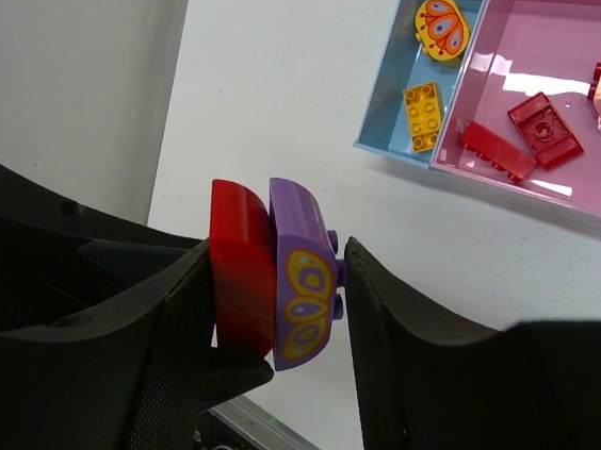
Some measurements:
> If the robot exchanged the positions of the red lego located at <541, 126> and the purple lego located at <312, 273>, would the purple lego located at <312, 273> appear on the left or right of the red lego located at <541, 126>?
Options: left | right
right
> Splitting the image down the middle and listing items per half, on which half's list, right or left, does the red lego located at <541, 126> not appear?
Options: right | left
left
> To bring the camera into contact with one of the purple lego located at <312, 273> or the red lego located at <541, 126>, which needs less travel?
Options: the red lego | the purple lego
the purple lego
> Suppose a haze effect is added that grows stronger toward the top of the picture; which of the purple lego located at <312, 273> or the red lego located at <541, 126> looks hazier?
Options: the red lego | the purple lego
the red lego
